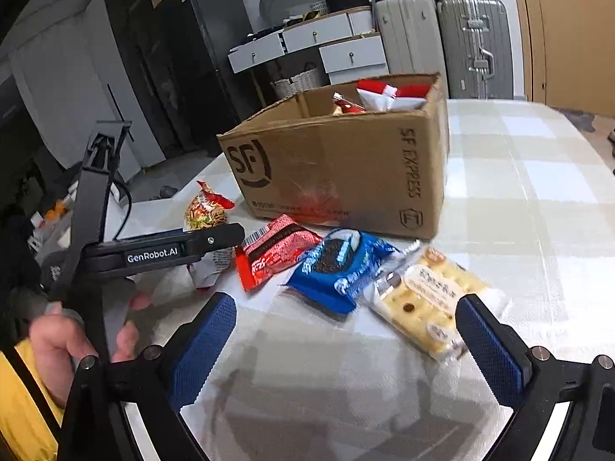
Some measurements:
Length of the red packet near (275, 251)? A rough figure will do. Tell me briefly.
Measured along its longest side, the red packet near (275, 251) is about 0.07 m.

Find a pale yellow biscuit pack and give the pixel.
(433, 299)

Find the blue Oreo pack and give the pixel.
(342, 264)

